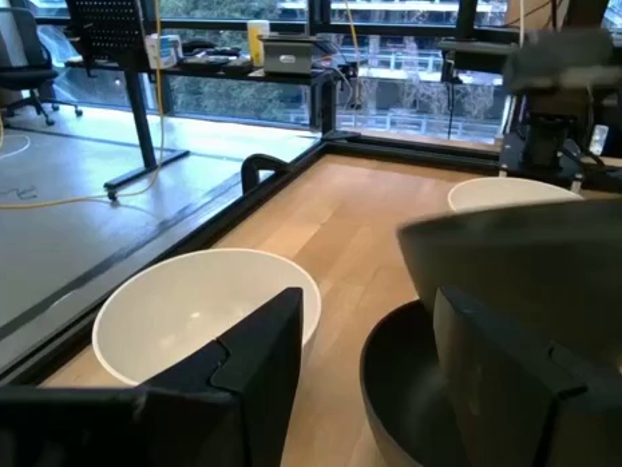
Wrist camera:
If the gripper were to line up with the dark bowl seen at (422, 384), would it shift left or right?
Right
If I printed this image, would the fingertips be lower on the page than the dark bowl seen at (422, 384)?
No
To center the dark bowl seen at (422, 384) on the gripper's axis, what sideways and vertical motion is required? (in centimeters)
Right 5.1 centimeters, then down 14.3 centimeters
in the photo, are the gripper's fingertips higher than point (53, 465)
Yes
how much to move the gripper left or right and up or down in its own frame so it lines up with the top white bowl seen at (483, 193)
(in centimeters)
Right 16.3 centimeters, then down 7.3 centimeters
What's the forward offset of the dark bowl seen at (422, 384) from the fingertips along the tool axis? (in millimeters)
Roughly 144 millimeters
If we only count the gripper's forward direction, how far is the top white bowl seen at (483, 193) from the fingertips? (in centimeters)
Roughly 38.8 centimeters
